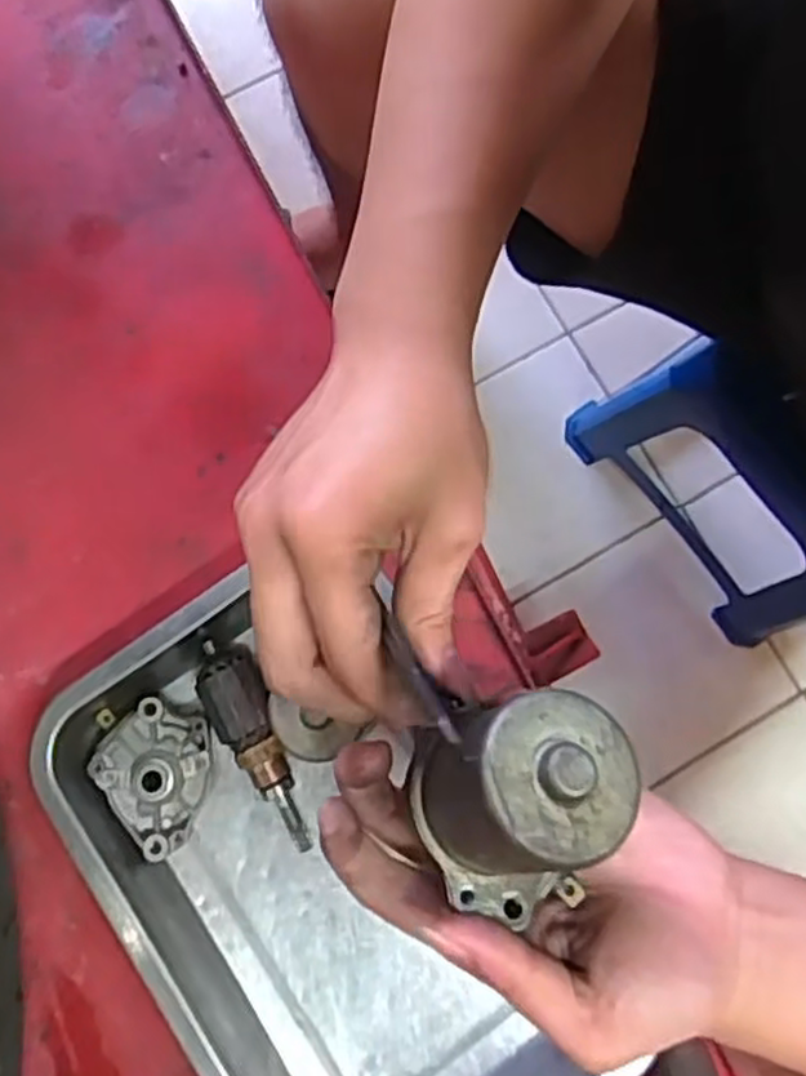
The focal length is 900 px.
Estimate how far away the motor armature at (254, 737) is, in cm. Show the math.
Endpoints: (228, 645), (300, 852)
True size ≈ 12.0 cm
Apparent size = sqrt((300 - 228)^2 + (852 - 645)^2) = 219 px
Depth = focal length * true size / apparent size = 900 * 12.0 / 219 = 49.3 cm
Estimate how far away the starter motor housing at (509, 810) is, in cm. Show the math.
Endpoints: (521, 692), (521, 931)
True size ≈ 7.5 cm
Apparent size = 931 - 692 = 239 px
Depth = focal length * true size / apparent size = 900 * 7.5 / 239 = 28.2 cm
